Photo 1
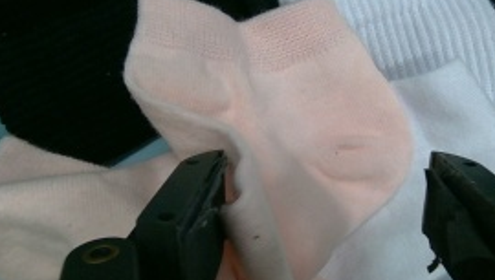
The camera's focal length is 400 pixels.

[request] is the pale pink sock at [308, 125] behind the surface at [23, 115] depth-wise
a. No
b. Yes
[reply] a. No
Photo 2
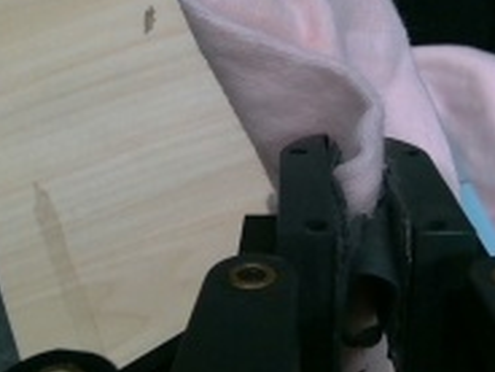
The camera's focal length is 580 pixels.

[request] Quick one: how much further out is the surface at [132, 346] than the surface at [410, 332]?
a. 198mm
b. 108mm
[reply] a. 198mm
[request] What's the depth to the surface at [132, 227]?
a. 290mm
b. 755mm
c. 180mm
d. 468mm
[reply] a. 290mm
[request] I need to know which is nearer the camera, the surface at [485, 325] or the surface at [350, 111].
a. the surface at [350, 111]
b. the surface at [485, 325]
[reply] b. the surface at [485, 325]
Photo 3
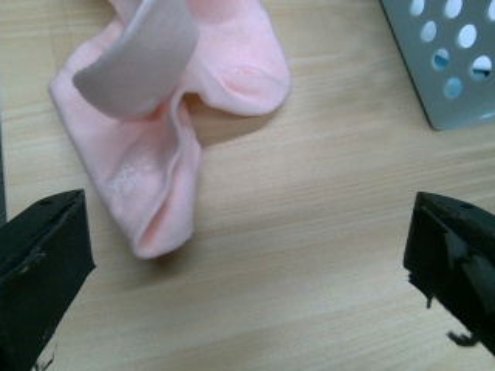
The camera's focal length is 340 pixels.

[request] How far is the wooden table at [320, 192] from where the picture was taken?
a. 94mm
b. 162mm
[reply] b. 162mm
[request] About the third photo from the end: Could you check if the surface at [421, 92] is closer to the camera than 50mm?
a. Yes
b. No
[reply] b. No
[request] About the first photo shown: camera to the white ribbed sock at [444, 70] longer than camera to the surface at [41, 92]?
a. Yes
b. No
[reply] b. No
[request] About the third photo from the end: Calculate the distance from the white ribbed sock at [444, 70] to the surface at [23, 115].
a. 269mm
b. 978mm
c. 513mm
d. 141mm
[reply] d. 141mm
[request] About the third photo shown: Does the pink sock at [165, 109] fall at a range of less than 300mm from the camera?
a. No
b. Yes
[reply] b. Yes
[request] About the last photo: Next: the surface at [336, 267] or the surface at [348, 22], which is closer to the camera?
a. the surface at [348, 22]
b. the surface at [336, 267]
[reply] b. the surface at [336, 267]
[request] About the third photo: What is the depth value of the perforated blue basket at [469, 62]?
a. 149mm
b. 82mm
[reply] a. 149mm
